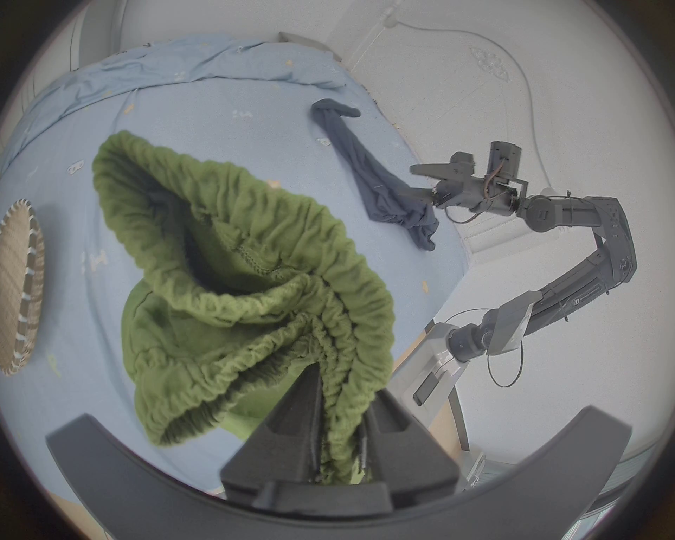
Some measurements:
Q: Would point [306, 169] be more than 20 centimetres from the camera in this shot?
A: Yes
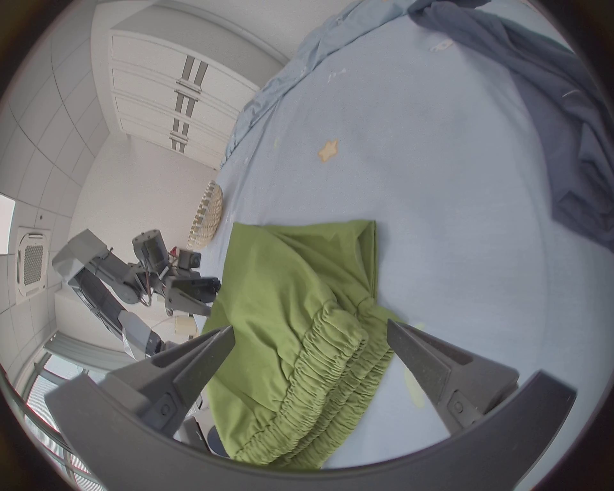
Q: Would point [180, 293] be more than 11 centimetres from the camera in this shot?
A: Yes
